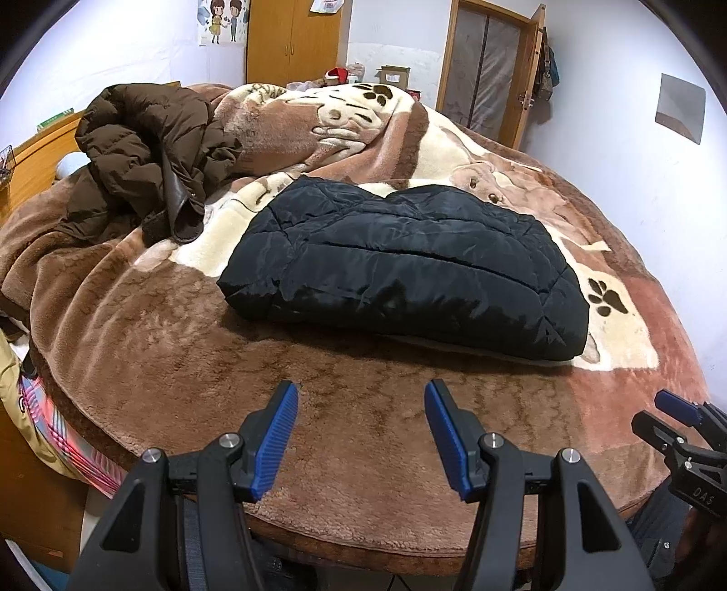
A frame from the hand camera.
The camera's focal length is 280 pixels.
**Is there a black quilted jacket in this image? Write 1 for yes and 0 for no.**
1

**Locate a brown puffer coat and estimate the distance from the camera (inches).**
(145, 154), 15.6 inches

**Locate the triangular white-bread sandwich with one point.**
No triangular white-bread sandwich in view, so I can't say.

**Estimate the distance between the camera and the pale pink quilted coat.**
No pale pink quilted coat in view, so I can't say.

